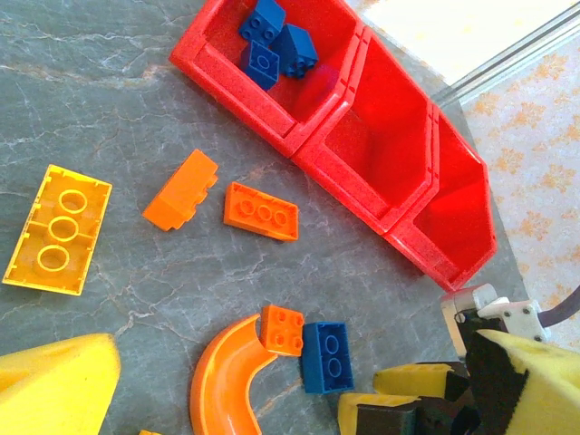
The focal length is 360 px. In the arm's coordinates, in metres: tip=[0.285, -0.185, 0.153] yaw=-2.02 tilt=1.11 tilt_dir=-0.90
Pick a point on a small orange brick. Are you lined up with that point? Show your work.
Small orange brick: pixel (281, 334)
Where the gripper would land if lowered vertically: (120, 378)
Error right in the image ≈ 0.100 m
Error up in the image ≈ 0.032 m
Image right, in the arm's axes = (cos(yaw), sin(yaw)) = (cos(-2.02), sin(-2.02)) = (-0.434, -0.901)
Image up, in the arm's axes = (-sin(yaw), cos(yaw)) = (0.901, -0.434)
Move = error right × image right + error up × image up = 0.100 × (-0.434, -0.901) + 0.032 × (0.901, -0.434) = (-0.015, -0.104) m
Goal = tip + move = (0.285, -0.185) + (-0.015, -0.104) = (0.270, -0.289) m
Length of the move = √((-0.015)² + (-0.104)²) = 0.105 m
Lined up (within 0.02 m)? 0.105 ≥ 0.02, so no
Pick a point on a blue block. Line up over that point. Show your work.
Blue block: pixel (327, 372)
Where the gripper would land if lowered vertically: (120, 378)
Error right in the image ≈ 0.132 m
Error up in the image ≈ 0.008 m
Image right, in the arm's axes = (cos(yaw), sin(yaw)) = (cos(-2.02), sin(-2.02)) = (-0.434, -0.901)
Image up, in the arm's axes = (-sin(yaw), cos(yaw)) = (0.901, -0.434)
Move = error right × image right + error up × image up = 0.132 × (-0.434, -0.901) + 0.008 × (0.901, -0.434) = (-0.050, -0.122) m
Goal = tip + move = (0.285, -0.185) + (-0.050, -0.122) = (0.235, -0.307) m
Length of the move = √((-0.050)² + (-0.122)²) = 0.132 m
Already lined up (within 0.02 m)? 0.132 ≥ 0.02, so no
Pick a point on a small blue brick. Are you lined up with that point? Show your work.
Small blue brick: pixel (294, 49)
Where the gripper would land if lowered vertically: (120, 378)
Error right in the image ≈ 0.095 m
Error up in the image ≈ 0.302 m
Image right, in the arm's axes = (cos(yaw), sin(yaw)) = (cos(-2.02), sin(-2.02)) = (-0.434, -0.901)
Image up, in the arm's axes = (-sin(yaw), cos(yaw)) = (0.901, -0.434)
Move = error right × image right + error up × image up = 0.095 × (-0.434, -0.901) + 0.302 × (0.901, -0.434) = (0.231, -0.217) m
Goal = tip + move = (0.285, -0.185) + (0.231, -0.217) = (0.516, -0.402) m
Length of the move = √(0.231² + (-0.217)²) = 0.317 m
Lined up (within 0.02 m)? 0.317 ≥ 0.02, so no
